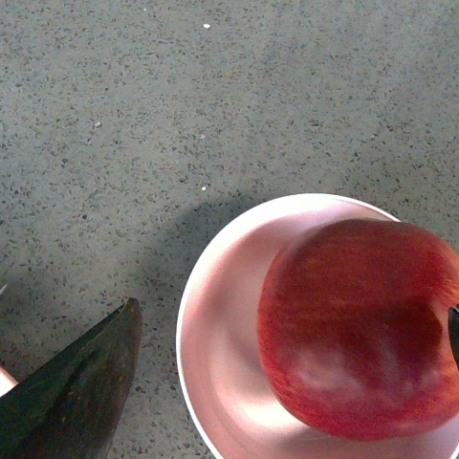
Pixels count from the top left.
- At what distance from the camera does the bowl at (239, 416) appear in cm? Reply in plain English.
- About 16.1 cm from the camera.
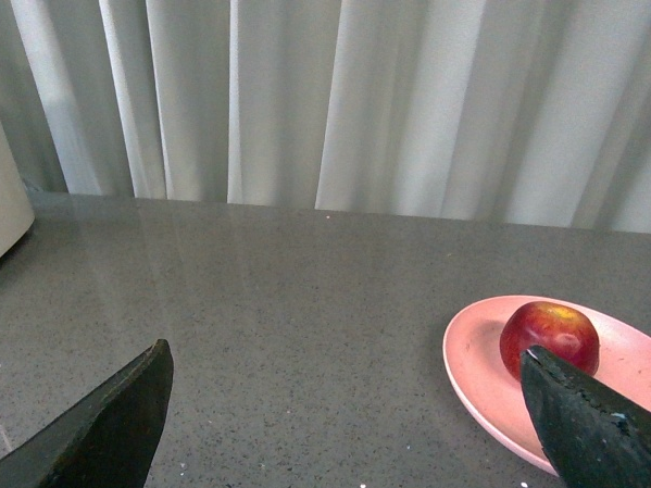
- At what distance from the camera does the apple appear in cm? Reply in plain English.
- About 37.9 cm from the camera.
